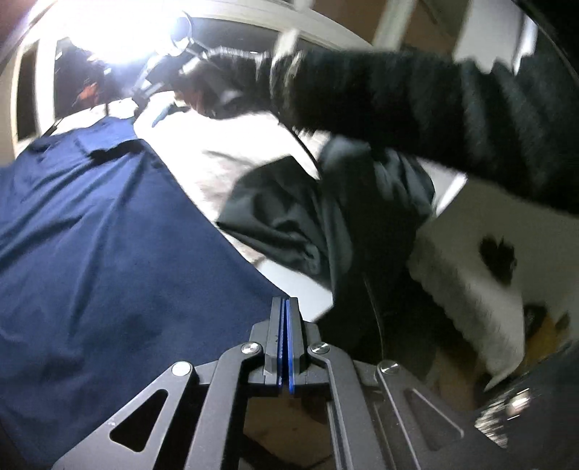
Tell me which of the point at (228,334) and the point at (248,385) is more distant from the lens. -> The point at (228,334)
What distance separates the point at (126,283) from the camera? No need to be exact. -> Around 15 cm
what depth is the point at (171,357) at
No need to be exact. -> Around 13 cm
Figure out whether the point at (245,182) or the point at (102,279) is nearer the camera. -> The point at (102,279)
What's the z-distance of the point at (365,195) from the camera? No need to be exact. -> Around 24 cm
